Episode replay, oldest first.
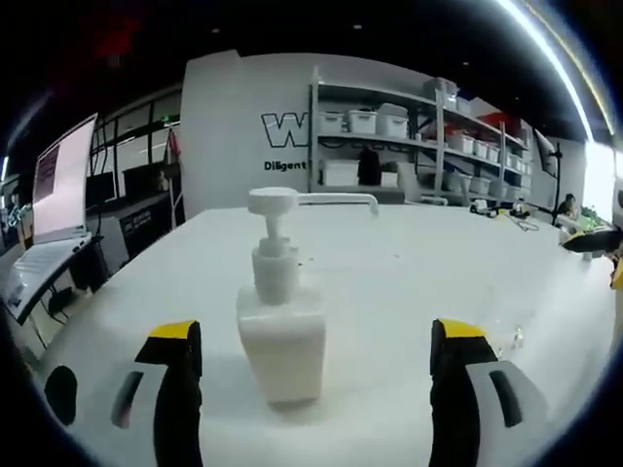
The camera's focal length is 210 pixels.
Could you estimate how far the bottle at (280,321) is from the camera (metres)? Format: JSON {"answer_m": 0.127}
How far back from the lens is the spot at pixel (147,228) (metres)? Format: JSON {"answer_m": 1.659}
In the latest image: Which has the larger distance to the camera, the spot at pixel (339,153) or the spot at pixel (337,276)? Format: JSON {"answer": "spot at pixel (339,153)"}
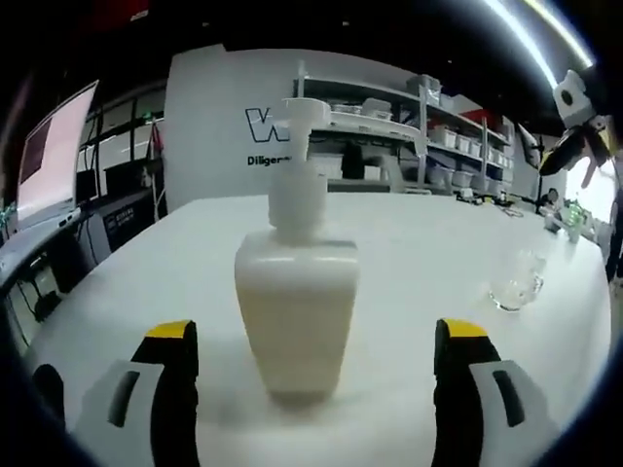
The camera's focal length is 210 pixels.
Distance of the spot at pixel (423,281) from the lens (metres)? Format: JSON {"answer_m": 0.284}
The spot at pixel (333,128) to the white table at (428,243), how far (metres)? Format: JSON {"answer_m": 1.842}
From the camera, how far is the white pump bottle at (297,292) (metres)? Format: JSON {"answer_m": 0.086}
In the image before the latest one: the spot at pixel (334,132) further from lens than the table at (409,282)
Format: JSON {"answer": true}
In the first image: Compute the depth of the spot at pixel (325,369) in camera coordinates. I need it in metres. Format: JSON {"answer_m": 0.199}
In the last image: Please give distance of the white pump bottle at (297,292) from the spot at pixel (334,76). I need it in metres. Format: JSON {"answer_m": 2.987}
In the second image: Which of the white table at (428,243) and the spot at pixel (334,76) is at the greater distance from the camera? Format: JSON {"answer": "spot at pixel (334,76)"}
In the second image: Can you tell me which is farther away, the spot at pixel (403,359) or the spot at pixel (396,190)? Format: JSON {"answer": "spot at pixel (396,190)"}
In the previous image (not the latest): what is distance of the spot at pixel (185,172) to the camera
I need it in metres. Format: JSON {"answer_m": 2.161}
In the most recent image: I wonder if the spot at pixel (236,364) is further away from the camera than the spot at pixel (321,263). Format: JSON {"answer": true}
